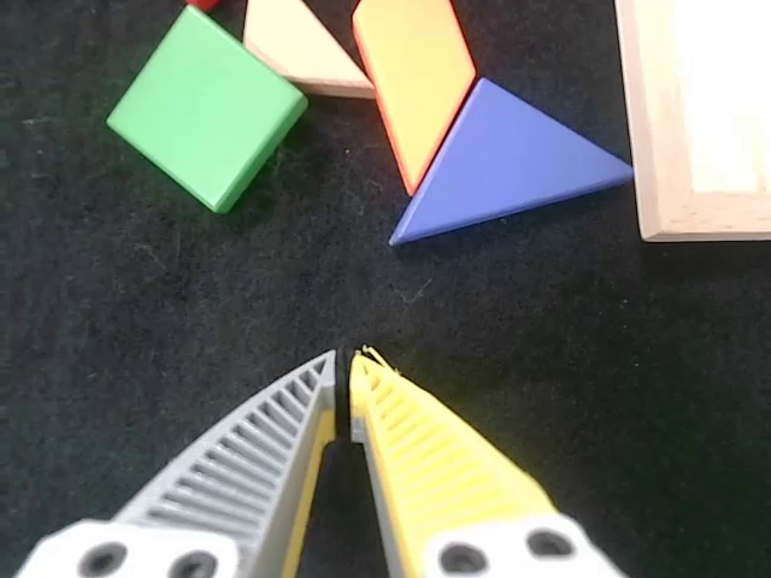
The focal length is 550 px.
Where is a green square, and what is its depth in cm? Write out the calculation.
Location: (207, 105)
Edge pixels: (146, 62), (268, 159)
Span in pixels = √((268 - 146)² + (159 - 62)²) = 156 px
Real span ≈ 3.6 cm
Distance from the camera = focal length × real span / span in pixels = 550 × 3.6 / 156 = 12.7 cm
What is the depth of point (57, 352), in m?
0.133
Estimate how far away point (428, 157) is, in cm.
13.5
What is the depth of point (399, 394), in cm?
11.4
